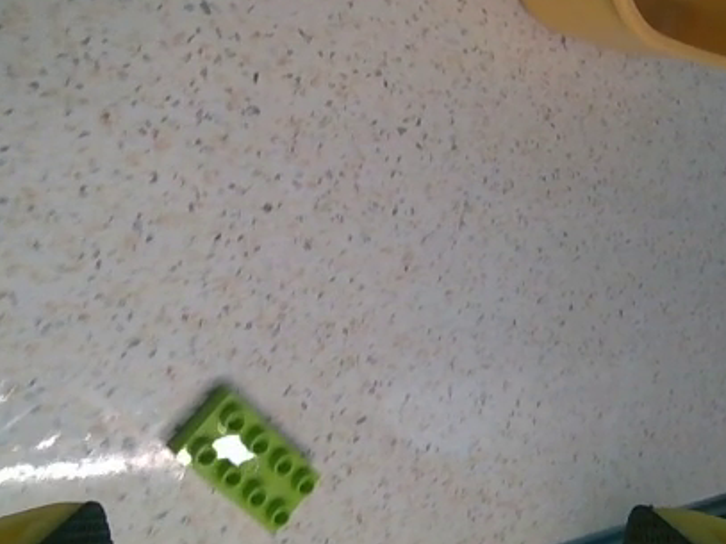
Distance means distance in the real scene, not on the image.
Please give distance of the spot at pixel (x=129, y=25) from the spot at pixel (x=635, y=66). Roughly 28.0 cm
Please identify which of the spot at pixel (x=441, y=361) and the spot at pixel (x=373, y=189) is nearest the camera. The spot at pixel (x=373, y=189)
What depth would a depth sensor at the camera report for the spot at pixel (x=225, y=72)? Roughly 24.7 cm
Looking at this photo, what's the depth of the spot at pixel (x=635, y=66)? Roughly 38.6 cm
